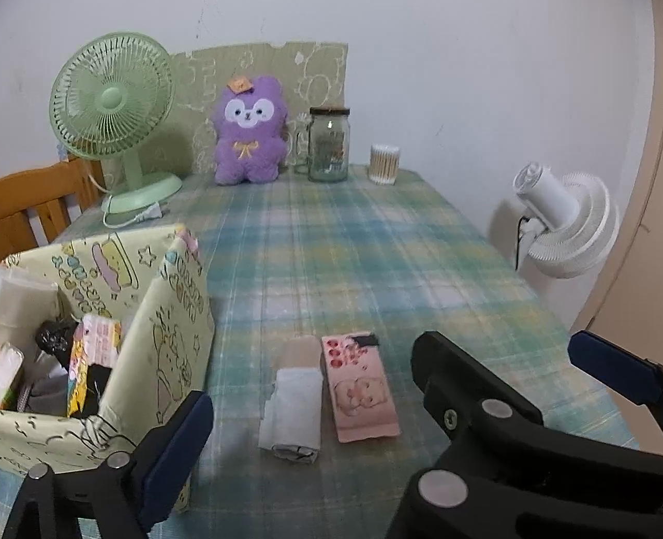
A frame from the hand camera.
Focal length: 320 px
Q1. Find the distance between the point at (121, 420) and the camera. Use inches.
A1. 3.3 inches.

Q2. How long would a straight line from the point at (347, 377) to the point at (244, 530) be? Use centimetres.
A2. 12.0 centimetres.

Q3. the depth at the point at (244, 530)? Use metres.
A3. 0.121 metres.

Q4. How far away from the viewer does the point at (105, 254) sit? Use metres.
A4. 0.185 metres.

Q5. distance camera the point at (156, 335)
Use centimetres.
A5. 12.5 centimetres.

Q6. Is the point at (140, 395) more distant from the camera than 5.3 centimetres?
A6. Yes.

